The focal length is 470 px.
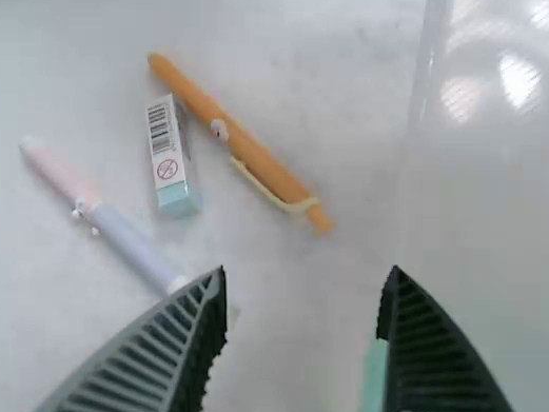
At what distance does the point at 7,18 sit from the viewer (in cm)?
31.0

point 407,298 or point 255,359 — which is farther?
point 255,359

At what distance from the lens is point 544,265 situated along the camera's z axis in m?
0.18

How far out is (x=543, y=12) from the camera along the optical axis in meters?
0.21

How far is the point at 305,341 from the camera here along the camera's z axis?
0.18 metres

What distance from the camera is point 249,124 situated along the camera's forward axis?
0.23m

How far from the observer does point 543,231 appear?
18.0 cm

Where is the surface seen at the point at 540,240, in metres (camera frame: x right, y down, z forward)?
(0.097, 0.013, 0.179)

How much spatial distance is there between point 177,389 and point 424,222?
0.13m

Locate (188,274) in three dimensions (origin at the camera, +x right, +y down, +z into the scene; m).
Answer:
(-0.038, 0.030, 0.207)

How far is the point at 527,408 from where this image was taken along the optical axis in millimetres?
161

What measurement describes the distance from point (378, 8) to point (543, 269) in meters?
0.14

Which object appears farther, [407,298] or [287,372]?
[287,372]

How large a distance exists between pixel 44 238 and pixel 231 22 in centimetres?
14.7

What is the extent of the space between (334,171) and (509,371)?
0.10 m

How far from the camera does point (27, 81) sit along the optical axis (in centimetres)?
28.2

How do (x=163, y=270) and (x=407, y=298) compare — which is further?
(x=163, y=270)

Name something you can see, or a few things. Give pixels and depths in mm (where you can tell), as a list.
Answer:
- clear pouch wall (486, 155)
- eraser (168, 155): 222 mm
- orange pen (234, 145): 219 mm
- pastel pen (97, 218): 227 mm
